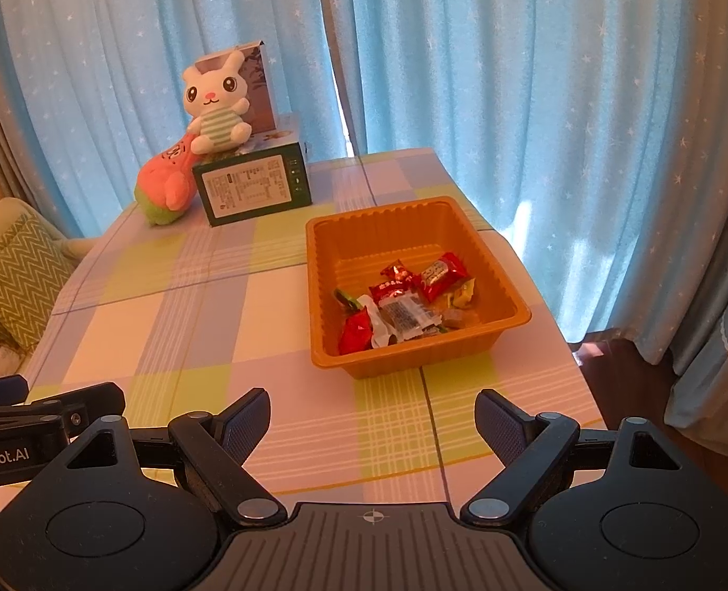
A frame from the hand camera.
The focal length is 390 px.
Relative to the camera, the spot at (249, 409) sits at a depth of 11 cm.
Along the camera's viewing axis, the spot at (373, 340) is 42 cm out.
As for the spot at (310, 167) and the spot at (84, 181), the farther away is the spot at (84, 181).
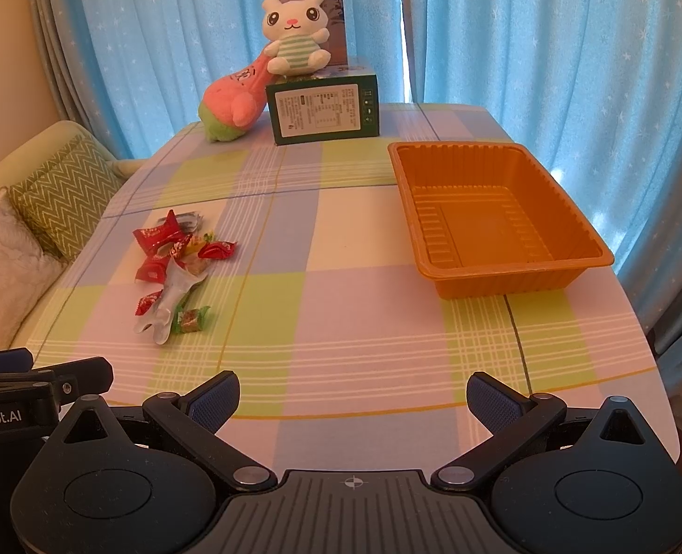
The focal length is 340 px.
Relative to the camera, the spot at (193, 355) sits at a depth of 33 cm.
Along the camera's viewing axis, the spot at (164, 237) is 43 cm out.
As for the spot at (564, 130) and the spot at (504, 302), the farther away is the spot at (564, 130).
